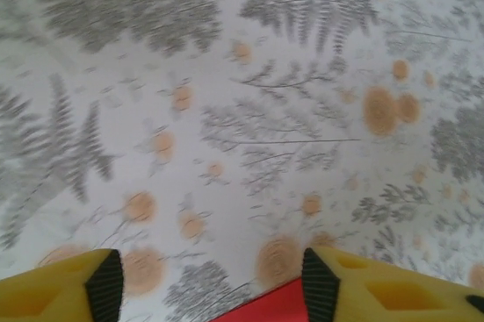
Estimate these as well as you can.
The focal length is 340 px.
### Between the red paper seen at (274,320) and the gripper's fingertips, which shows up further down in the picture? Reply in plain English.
In the picture, the red paper seen at (274,320) appears further down.

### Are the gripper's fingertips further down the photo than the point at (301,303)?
No.

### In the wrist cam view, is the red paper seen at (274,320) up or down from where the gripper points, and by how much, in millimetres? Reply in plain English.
Around 158 mm down, I think.

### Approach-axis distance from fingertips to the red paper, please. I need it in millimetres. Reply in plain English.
96 mm more.

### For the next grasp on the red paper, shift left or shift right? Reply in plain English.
Confirmed: right.

